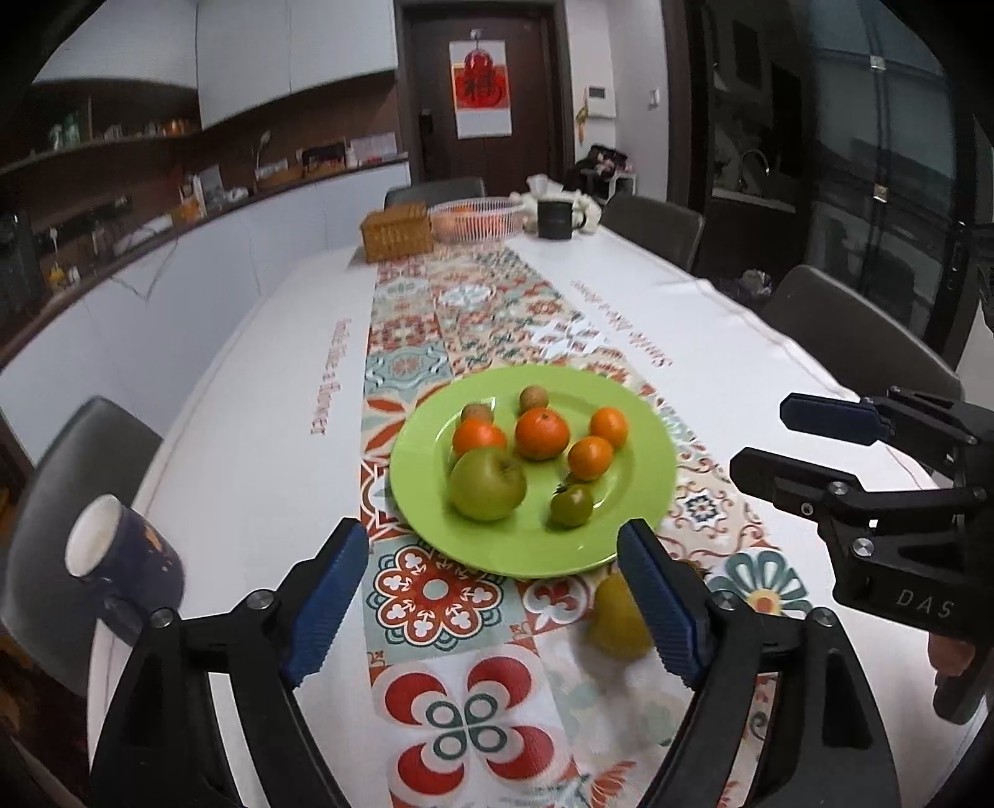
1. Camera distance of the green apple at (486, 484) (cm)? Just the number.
23.0
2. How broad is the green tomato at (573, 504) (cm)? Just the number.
2.9
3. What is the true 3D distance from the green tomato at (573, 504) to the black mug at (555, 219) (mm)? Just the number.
763
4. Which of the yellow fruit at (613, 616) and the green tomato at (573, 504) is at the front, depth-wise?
yellow fruit
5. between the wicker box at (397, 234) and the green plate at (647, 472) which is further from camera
wicker box
